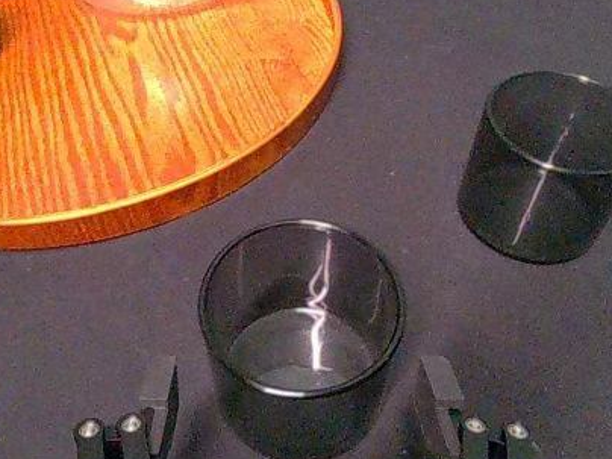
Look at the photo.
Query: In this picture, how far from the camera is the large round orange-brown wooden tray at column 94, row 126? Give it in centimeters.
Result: Around 32.5 centimeters.
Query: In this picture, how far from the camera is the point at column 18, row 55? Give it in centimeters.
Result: Around 36.6 centimeters.
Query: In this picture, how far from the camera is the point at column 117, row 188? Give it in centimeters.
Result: Around 29.5 centimeters.
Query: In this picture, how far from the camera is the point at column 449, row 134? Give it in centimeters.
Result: Around 33.0 centimeters.
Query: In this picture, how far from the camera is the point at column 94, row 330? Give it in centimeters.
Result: Around 25.0 centimeters.
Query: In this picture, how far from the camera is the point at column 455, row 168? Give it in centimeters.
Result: Around 31.4 centimeters.
